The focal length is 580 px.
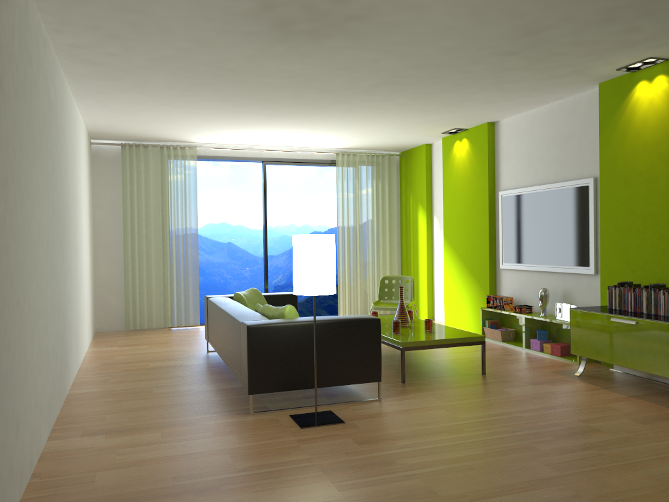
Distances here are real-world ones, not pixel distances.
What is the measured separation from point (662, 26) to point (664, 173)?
4.20 feet

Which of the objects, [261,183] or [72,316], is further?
[261,183]

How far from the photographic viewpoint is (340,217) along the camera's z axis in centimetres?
901

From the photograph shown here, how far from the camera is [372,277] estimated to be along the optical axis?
917 cm

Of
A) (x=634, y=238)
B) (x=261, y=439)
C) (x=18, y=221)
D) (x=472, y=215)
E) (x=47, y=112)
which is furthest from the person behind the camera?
(x=472, y=215)

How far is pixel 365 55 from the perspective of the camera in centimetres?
449

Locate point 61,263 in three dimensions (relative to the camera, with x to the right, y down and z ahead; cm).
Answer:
(-210, 9, 445)

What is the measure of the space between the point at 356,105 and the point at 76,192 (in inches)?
117

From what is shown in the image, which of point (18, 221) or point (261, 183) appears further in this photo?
point (261, 183)

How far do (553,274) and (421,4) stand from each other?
3.66 metres

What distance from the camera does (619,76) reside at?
5.17 meters

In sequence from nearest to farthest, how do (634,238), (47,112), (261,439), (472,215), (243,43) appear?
1. (261,439)
2. (47,112)
3. (243,43)
4. (634,238)
5. (472,215)

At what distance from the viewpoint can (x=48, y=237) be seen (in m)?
3.77

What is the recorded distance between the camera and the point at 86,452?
3337 millimetres

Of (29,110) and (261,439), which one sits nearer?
(29,110)

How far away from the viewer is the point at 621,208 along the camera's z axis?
5.18 metres

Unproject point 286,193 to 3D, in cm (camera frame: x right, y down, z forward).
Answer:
(-125, -149, 1506)

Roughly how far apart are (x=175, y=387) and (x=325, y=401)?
1.35 meters

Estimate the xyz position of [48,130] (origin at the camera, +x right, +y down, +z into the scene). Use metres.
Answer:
(-1.91, -0.80, 3.87)

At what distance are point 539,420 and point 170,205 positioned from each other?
598cm

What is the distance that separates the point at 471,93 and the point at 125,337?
5172 millimetres

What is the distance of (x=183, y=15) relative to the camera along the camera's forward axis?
3656 mm

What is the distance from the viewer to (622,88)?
16.9 ft
